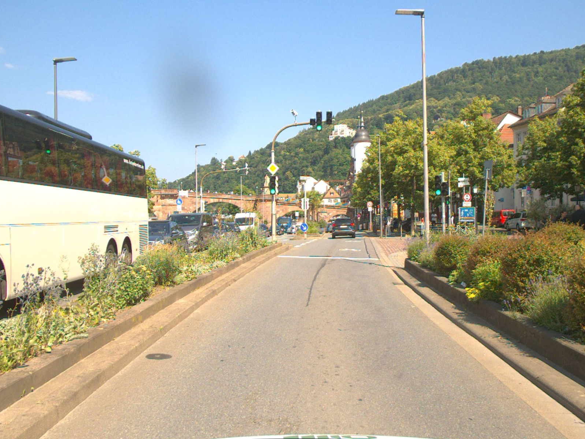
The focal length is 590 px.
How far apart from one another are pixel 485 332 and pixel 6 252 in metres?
7.29

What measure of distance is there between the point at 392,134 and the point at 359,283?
127 ft

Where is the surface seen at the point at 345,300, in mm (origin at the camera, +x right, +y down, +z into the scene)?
(974, 1413, 10798)

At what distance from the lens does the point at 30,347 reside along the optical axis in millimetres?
5201

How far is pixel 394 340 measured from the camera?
7.47 meters

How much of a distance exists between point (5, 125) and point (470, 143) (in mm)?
40780

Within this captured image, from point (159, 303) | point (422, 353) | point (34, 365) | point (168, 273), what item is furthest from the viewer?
point (168, 273)

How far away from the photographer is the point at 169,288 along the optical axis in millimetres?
11059

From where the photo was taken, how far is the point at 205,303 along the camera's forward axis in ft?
32.9

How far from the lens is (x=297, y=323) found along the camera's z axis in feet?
27.8

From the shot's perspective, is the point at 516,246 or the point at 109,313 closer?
the point at 109,313

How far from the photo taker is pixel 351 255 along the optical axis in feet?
72.3

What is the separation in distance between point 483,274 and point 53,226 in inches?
308

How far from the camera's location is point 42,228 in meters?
10.7

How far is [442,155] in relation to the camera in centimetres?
4262

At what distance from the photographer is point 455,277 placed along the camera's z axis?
36.1 ft

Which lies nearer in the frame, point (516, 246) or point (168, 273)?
point (516, 246)

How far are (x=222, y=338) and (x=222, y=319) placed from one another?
1.36 m

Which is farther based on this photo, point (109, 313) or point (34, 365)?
point (109, 313)

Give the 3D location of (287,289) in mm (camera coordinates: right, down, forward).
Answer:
(-94, 1370, 12170)

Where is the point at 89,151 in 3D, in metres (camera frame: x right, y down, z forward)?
(-4.71, -1.51, 13.76)

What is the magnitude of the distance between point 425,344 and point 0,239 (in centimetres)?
656

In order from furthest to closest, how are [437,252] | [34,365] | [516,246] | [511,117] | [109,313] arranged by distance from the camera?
[511,117]
[437,252]
[516,246]
[109,313]
[34,365]
